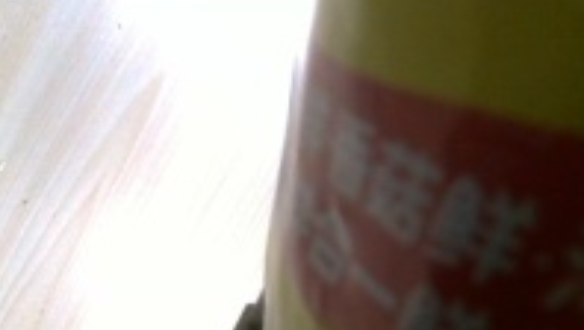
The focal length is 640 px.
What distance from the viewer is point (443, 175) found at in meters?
0.05

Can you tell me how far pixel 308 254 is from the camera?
61 mm

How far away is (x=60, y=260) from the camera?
236 mm

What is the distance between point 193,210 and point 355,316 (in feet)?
0.75

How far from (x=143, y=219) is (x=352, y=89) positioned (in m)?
0.21

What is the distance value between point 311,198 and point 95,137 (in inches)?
6.87

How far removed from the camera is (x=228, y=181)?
0.29 metres

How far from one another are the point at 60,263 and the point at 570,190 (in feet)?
0.71

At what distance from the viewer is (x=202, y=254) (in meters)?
0.30

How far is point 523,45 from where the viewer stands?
0.151ft

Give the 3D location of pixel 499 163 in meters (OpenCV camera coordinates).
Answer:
(0.016, 0.000, 0.048)

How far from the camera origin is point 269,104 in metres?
0.29

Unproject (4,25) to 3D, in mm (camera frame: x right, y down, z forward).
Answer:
(-72, -35, 183)

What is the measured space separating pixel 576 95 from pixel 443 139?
0.035ft

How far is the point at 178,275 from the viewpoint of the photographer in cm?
29.3

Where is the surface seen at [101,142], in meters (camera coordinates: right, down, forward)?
(-0.061, -0.007, 0.226)

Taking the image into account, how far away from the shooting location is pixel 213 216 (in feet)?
0.96

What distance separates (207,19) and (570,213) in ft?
0.67
